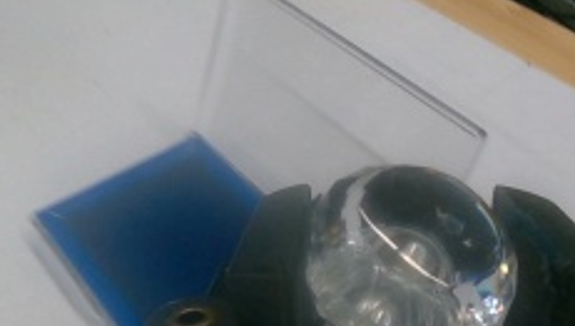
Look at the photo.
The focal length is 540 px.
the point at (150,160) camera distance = 0.27 metres
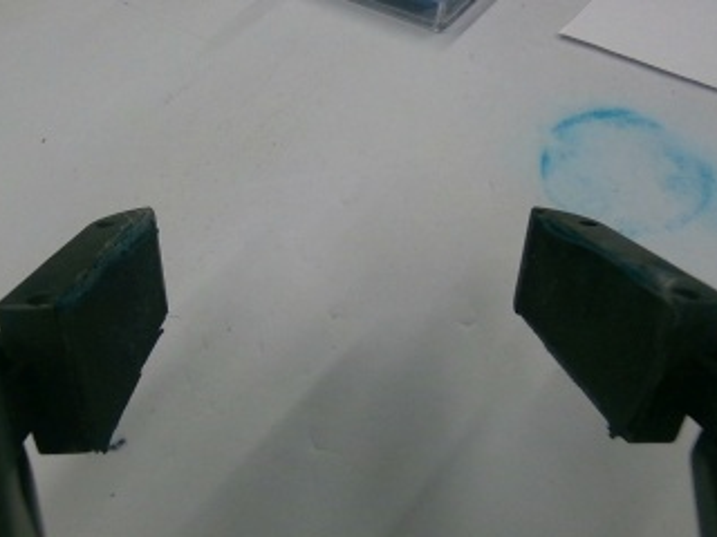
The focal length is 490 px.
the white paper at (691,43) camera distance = 0.17 metres
